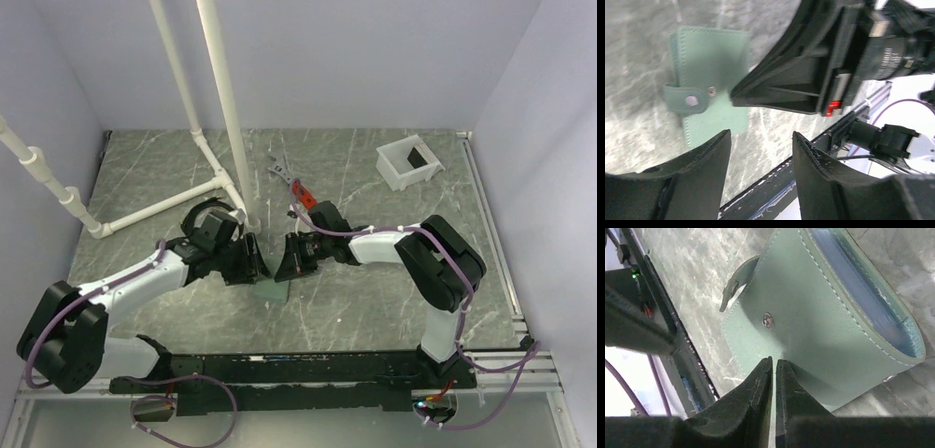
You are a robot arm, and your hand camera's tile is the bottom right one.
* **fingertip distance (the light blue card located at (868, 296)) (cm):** 5.7
